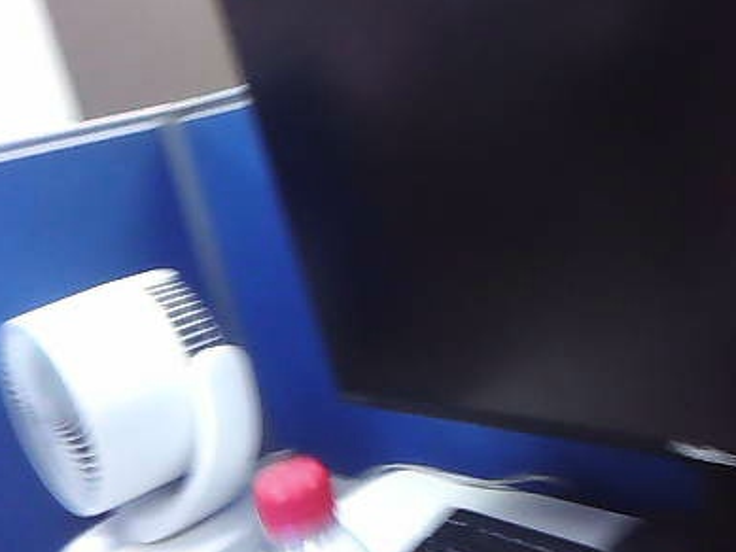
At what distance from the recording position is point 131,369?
2.485 ft

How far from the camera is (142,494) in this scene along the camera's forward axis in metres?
0.851

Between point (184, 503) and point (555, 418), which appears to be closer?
point (555, 418)

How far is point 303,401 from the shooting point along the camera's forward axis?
1019 millimetres

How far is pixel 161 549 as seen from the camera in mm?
817

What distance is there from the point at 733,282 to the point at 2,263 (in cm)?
73.3

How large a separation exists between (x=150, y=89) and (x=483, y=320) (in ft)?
5.763

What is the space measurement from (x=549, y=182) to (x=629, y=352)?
10.5cm

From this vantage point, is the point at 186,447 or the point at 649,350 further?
the point at 186,447

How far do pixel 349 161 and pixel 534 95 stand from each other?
16.5 cm

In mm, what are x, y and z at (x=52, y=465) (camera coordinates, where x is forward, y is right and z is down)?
(837, -302, 182)

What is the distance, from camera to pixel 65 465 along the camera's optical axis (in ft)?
2.665

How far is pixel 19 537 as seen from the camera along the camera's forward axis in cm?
90.9

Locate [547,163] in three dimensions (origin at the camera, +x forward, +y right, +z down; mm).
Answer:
(469, 99, -62)

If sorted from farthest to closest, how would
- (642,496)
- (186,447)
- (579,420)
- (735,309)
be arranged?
(186,447) > (642,496) > (579,420) > (735,309)

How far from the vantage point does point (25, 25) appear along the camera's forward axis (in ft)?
6.070

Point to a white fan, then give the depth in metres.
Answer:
(129, 418), 0.750 metres

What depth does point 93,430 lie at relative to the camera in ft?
2.406

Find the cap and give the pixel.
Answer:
(292,492)
